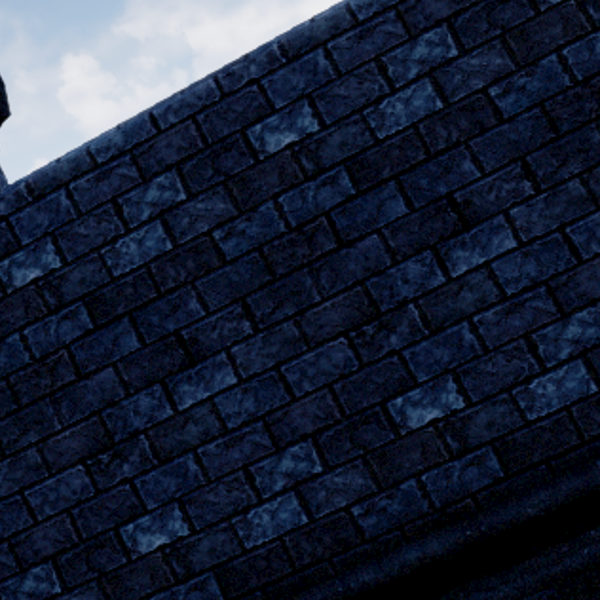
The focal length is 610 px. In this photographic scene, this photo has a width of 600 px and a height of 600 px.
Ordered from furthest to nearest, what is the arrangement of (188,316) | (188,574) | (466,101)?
(188,574), (188,316), (466,101)

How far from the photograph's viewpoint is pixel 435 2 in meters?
2.79

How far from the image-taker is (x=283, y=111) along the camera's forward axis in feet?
9.58

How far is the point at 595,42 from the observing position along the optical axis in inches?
109

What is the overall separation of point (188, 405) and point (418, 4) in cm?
229

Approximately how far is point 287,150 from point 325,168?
8.2 inches

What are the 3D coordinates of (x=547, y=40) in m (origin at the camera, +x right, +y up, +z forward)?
(1.17, 1.24, 2.79)

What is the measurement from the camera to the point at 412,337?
120 inches

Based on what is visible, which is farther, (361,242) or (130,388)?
(130,388)

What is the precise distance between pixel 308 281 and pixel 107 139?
127 cm

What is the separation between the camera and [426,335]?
305 cm

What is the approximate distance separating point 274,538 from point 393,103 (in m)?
2.22

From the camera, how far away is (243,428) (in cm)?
318

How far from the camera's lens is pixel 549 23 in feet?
9.11

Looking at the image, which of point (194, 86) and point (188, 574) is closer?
point (194, 86)

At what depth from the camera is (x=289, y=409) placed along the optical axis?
315 cm

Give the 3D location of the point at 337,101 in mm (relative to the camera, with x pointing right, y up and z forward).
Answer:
(179, 991, 2896)

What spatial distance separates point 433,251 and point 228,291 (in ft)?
3.37

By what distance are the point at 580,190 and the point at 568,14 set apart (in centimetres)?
84

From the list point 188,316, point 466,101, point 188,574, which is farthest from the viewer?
point 188,574

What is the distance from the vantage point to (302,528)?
3235 mm

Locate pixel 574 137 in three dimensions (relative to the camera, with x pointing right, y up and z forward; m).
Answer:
(1.28, 0.78, 2.86)

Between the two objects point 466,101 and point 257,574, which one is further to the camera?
point 257,574
